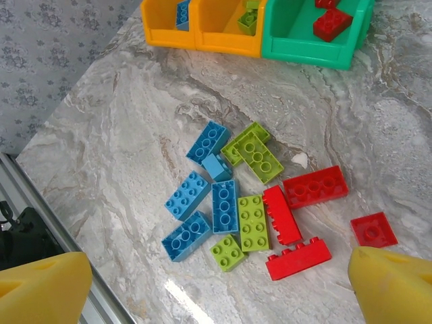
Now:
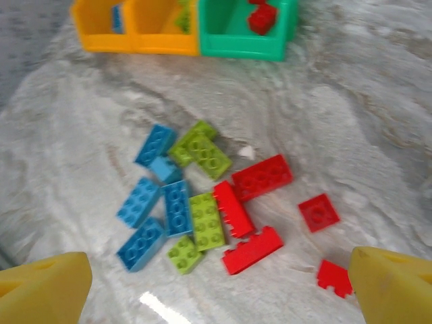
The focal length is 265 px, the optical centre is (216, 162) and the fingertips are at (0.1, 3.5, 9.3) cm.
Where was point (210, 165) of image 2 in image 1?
[261, 168]
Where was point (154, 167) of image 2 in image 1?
[205, 164]
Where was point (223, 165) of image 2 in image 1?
[274, 170]
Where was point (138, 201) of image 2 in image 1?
[186, 194]
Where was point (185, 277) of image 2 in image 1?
[226, 274]
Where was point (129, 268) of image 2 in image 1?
[172, 257]
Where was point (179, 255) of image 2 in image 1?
[223, 252]
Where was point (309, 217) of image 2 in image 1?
[361, 235]
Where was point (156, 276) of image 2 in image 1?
[196, 269]
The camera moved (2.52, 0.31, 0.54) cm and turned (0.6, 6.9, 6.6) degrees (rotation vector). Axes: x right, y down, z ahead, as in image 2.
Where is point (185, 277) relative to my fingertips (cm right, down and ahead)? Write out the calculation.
Same point in image 1: (226, 274)
Lens distortion: small
Without the rotation = (226, 274) rotated by (-0.6, -6.9, -6.6) degrees = (207, 277)
Shift in x = 207 - 185 = 22 px
Pixels from centre = 207 - 216 = -9 px
Depth = (focal length * move right - pixels from centre * move ahead) / shift = (265 * 2.52 - (-9) * 0.54) / 22 = (667.8 - (-4.86)) / 22 = 672.66 / 22 = 30.6 cm
Right of the camera = (x - centre x) * depth / focal length = (185 - 216) * 30.6 / 265 = -3.6 cm
Down from the camera = (y - centre y) * depth / focal length = (277 - 162) * 30.6 / 265 = 13.3 cm
Offset = (right, down, depth) - fingertips = (-3.6, 13.3, 30.6) - (0.1, 3.5, 9.3) = (-3.7, 9.8, 21.3) cm
Between the fingers? no
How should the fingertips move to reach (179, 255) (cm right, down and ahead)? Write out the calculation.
Same point in image 1: (223, 252)
Lens distortion: small
Without the rotation = (223, 252) rotated by (-0.6, -6.9, -6.6) degrees = (202, 256)
Shift in x = 202 - 179 = 23 px
Pixels from centre = 202 - 216 = -14 px
Depth = (focal length * move right - pixels from centre * move ahead) / shift = (265 * 2.52 - (-14) * 0.54) / 23 = (667.8 - (-7.56)) / 23 = 675.36 / 23 = 29.4 cm
Right of the camera = (x - centre x) * depth / focal length = (179 - 216) * 29.4 / 265 = -4.1 cm
Down from the camera = (y - centre y) * depth / focal length = (255 - 162) * 29.4 / 265 = 10.3 cm
Offset = (right, down, depth) - fingertips = (-4.1, 10.3, 29.4) - (0.1, 3.5, 9.3) = (-4.2, 6.8, 20.1) cm
Between the fingers? no
